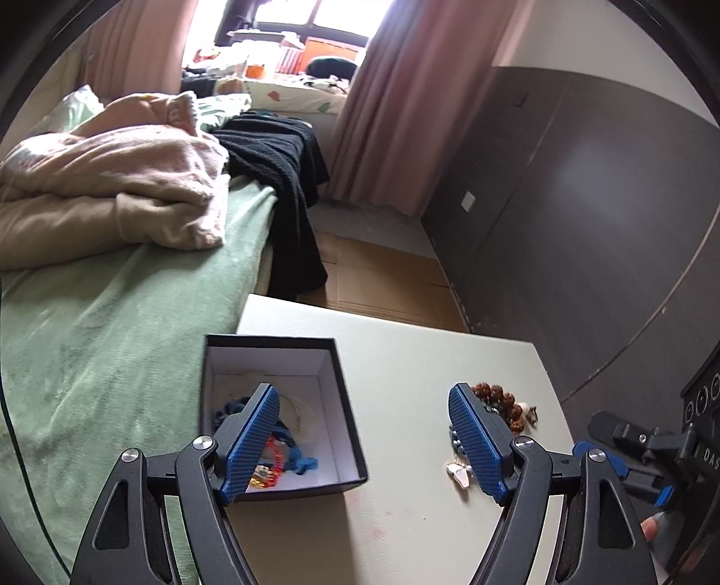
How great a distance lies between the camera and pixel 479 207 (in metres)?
1.13

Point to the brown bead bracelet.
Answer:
(500,398)

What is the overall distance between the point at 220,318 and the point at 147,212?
7.04 inches

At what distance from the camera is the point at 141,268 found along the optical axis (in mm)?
261

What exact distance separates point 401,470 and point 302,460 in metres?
0.09

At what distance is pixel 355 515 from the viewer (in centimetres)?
17.4

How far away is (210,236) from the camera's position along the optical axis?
323mm

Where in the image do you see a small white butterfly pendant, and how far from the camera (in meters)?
[461,472], 0.220 meters

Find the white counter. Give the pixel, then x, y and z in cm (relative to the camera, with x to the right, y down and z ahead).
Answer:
(405, 360), at (4.9, 5.4, 30.4)

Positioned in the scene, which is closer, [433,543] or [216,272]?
[433,543]

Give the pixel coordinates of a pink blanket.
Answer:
(112, 179)

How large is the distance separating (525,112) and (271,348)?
1315 mm

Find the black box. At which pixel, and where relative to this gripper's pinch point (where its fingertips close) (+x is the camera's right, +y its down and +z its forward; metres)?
[327,421], offset (-0.029, 0.058, 0.091)

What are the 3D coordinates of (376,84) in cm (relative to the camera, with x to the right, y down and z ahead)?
(7.2, -111.8, 101.4)

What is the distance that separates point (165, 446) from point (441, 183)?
171.9cm

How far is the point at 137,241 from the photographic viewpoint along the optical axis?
268mm

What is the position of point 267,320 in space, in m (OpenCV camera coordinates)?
(-0.100, 0.008, 0.281)

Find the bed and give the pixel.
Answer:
(112, 315)

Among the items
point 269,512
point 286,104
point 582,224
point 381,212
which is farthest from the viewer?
point 381,212

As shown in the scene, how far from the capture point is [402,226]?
5.213ft

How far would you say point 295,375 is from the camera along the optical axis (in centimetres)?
24.1

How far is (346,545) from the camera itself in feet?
0.51

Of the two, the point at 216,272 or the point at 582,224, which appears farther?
the point at 582,224
